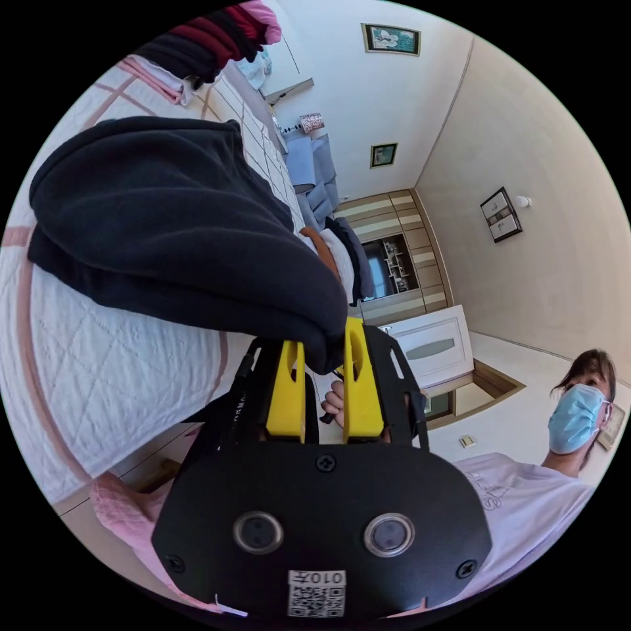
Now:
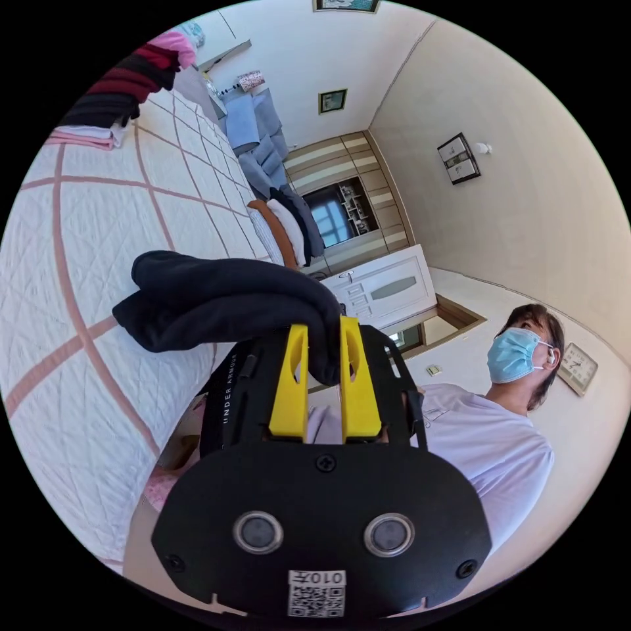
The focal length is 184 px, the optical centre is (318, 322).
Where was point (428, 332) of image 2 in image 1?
[460, 401]
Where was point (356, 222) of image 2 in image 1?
[397, 279]
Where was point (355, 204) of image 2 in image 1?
[397, 262]
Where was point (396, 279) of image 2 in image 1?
[433, 339]
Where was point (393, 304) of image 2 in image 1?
[428, 366]
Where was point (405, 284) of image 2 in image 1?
[443, 346]
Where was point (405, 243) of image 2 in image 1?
[444, 304]
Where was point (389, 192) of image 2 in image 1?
[431, 251]
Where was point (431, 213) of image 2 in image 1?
[472, 274]
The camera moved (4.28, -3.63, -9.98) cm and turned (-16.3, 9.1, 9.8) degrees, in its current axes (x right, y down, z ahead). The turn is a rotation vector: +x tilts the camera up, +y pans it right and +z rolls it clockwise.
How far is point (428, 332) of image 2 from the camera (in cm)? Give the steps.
In image 1: (460, 401)
Lens distortion: too large to triangulate
Estimated depth ≈ 306.0 cm
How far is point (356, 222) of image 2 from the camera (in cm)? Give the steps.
In image 1: (397, 279)
Lens distortion: too large to triangulate
Estimated depth ≈ 364.3 cm
